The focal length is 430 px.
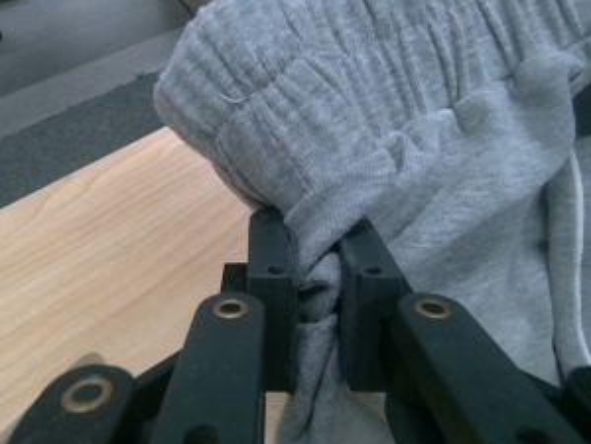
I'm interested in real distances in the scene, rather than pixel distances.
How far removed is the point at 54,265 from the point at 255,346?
25.1 centimetres

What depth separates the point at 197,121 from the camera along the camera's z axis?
99 millimetres

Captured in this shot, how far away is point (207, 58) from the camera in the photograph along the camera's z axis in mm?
94

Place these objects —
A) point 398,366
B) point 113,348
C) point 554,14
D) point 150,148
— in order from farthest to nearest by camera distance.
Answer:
1. point 150,148
2. point 113,348
3. point 554,14
4. point 398,366

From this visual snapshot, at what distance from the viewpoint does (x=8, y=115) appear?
1.233 metres

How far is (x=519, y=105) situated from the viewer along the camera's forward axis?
0.116m

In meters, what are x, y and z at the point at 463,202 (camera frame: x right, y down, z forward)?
(0.039, -0.005, 0.102)

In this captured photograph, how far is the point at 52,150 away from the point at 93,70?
0.394 m

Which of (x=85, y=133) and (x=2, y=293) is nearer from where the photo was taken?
(x=2, y=293)

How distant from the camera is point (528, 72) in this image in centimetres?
11.4

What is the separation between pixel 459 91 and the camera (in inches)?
4.53

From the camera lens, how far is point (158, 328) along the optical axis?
242 mm

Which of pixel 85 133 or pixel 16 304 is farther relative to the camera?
pixel 85 133

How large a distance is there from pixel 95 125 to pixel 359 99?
1293 mm

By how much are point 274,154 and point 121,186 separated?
0.245 meters

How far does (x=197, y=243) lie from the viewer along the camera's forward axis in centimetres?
27.9

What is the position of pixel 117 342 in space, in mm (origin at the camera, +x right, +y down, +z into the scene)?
(-102, 68, 236)

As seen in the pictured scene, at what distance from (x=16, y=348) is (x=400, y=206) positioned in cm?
23.6

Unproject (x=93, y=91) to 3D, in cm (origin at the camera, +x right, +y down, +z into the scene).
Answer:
(-64.6, -41.6, 130.9)

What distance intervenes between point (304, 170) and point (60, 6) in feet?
6.570

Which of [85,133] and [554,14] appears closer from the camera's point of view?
[554,14]

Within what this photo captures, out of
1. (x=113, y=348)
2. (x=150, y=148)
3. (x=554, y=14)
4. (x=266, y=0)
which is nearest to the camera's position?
(x=266, y=0)

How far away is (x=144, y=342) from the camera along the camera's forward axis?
237mm
